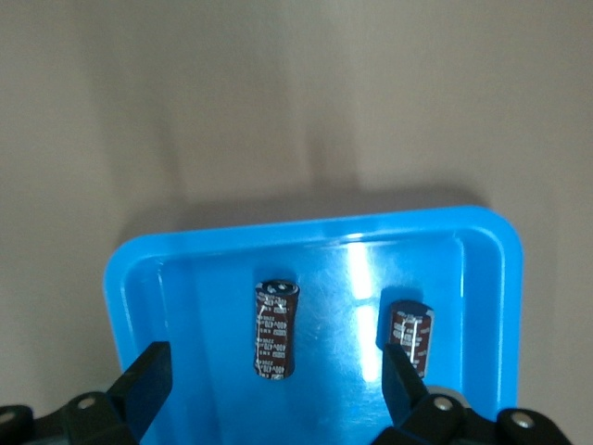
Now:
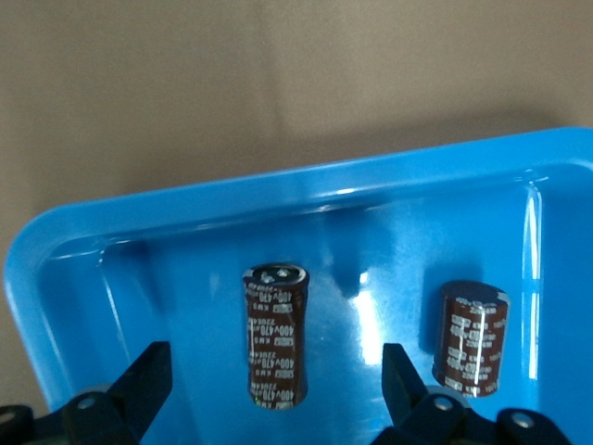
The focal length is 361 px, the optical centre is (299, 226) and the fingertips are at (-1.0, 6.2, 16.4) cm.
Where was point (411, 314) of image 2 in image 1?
[371, 320]
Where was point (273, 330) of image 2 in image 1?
[273, 324]
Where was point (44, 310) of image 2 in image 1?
[127, 301]
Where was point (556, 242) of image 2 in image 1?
[473, 277]
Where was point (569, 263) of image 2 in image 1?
[480, 292]
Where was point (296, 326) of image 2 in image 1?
[288, 323]
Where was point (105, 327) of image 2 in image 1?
[158, 316]
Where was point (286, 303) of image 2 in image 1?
[283, 307]
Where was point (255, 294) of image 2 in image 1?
[262, 299]
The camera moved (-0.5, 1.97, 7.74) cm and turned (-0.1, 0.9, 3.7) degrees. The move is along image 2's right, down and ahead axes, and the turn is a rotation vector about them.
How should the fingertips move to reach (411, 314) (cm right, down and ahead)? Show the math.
Same point in image 1: (371, 320)
Lens distortion: small
Corrected for the turn = (371, 320) rotated by (0.1, -0.9, -3.7) degrees = (371, 314)
Parallax in x = 371 - 411 = -40 px
Pixels from centre = 371 - 299 = 72 px
Depth = (focal length * move right - pixels from centre * move ahead) / parallax = (361 * (-0.5) - 72 * 7.74) / (-40) = (-180.5 - 557.28) / (-40) = -737.78 / (-40) = 18.4 cm
Right of the camera = (x - centre x) * depth / focal length = (411 - 299) * 18.4 / 361 = 5.7 cm
Down from the camera = (y - centre y) * depth / focal length = (314 - 226) * 18.4 / 361 = 4.5 cm
Offset = (right, down, depth) - fingertips = (5.7, 4.5, 18.4) - (-1.0, 6.2, 16.4) = (6.7, -1.7, 2.0) cm
If I closed now, would that point be between the fingertips? no
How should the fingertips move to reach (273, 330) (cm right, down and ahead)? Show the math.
Same point in image 1: (273, 324)
Lens distortion: small
Corrected for the turn = (273, 324) rotated by (0.1, -0.9, -3.7) degrees = (274, 325)
Parallax in y = 325 - 330 = -5 px, too small to triangulate
Estimated depth ~ 15.1 cm
Right of the camera = (x - centre x) * depth / focal length = (273 - 299) * 15.1 / 361 = -1.1 cm
Down from the camera = (y - centre y) * depth / focal length = (330 - 226) * 15.1 / 361 = 4.4 cm
Offset = (right, down, depth) - fingertips = (-1.1, 4.4, 15.1) - (-1.0, 6.2, 16.4) = (-0.1, -1.8, -1.3) cm
If I closed now, would that point be between the fingertips? no
